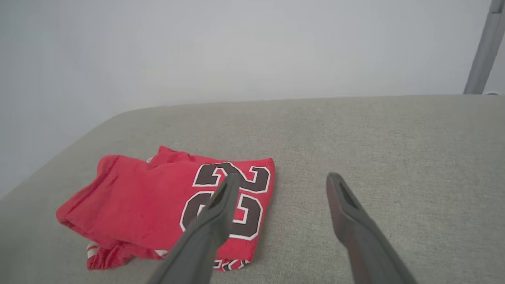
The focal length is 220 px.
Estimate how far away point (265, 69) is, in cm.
60.2
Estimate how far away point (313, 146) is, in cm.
31.4
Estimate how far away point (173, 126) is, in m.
0.474
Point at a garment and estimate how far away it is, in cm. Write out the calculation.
Position in the image: (165, 208)
Edges: (59, 207), (267, 209)
Apparent size = √((267 - 59)² + (209 - 207)²) = 208 px
True size ≈ 22.3 cm
Distance from the camera = focal length · true size / apparent size = 220 · 22.3 / 208 = 23.6 cm
